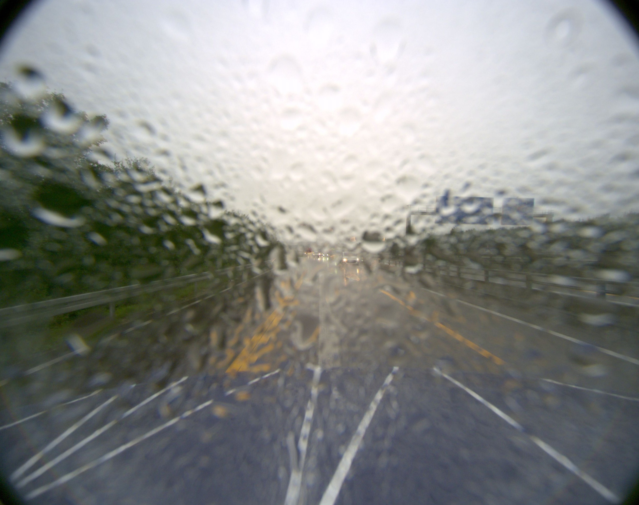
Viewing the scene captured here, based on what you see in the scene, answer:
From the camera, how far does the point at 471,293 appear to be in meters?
8.02

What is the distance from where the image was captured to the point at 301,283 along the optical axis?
12.2 meters

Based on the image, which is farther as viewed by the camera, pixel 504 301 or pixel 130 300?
pixel 504 301

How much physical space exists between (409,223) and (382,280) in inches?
989

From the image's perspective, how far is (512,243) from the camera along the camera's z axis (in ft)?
151

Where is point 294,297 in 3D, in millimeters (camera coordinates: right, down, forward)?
(-981, 1590, 8520)

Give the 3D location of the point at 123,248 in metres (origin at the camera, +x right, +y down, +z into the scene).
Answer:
(-8.73, -0.30, 9.90)

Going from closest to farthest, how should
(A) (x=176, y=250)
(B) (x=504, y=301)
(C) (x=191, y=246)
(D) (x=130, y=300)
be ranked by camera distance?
1. (D) (x=130, y=300)
2. (B) (x=504, y=301)
3. (A) (x=176, y=250)
4. (C) (x=191, y=246)

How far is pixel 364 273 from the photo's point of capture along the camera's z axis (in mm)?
17754

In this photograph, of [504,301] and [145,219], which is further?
[145,219]

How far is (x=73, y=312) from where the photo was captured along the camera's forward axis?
15.2ft

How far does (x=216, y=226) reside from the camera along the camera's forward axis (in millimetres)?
21877

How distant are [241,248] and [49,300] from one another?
19.1 meters

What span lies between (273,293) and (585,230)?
47.9m

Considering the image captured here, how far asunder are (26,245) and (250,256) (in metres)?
23.6

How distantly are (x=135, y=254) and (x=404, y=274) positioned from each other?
14641 mm

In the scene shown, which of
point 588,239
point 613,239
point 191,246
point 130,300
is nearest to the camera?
point 130,300

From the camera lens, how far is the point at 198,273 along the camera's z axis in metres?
15.7

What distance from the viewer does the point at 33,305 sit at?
260 inches

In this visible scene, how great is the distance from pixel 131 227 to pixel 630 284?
22.3m

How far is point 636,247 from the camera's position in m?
26.3

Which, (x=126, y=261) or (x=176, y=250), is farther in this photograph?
(x=176, y=250)

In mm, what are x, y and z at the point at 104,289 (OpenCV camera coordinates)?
(-8565, 1355, 8898)
